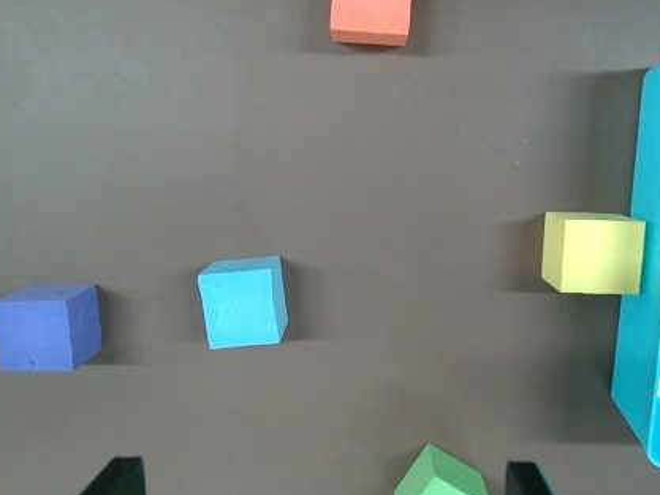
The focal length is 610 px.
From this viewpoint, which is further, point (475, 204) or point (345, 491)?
point (345, 491)

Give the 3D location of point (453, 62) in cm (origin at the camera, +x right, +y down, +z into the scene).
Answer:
(10.4, -15.6, 50.9)

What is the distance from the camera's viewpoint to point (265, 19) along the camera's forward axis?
51.5cm

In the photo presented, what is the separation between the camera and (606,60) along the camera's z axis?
0.50 m

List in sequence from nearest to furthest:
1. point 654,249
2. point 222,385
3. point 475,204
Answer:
point 654,249 < point 475,204 < point 222,385

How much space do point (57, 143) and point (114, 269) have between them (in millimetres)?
119

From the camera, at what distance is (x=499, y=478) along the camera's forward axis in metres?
0.57

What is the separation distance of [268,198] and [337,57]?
13.3 centimetres

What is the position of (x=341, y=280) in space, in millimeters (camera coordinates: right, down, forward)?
(11, 30, 547)

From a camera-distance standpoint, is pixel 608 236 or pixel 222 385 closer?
pixel 608 236

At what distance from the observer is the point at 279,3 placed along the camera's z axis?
0.51 meters

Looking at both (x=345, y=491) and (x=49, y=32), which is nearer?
(x=49, y=32)

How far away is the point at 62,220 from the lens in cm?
55.5

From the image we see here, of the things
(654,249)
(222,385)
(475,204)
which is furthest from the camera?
(222,385)

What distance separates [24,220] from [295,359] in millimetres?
269

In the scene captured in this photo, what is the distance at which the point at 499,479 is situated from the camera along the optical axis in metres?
0.57

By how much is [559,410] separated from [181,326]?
1.167 ft

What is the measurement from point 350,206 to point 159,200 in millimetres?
168

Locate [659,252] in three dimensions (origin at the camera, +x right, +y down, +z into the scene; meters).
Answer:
(0.246, 0.004, 0.440)

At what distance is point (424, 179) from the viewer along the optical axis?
0.53 m

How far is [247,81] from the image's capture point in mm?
524

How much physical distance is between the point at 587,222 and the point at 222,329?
11.84 inches

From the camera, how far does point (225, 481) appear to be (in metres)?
0.59
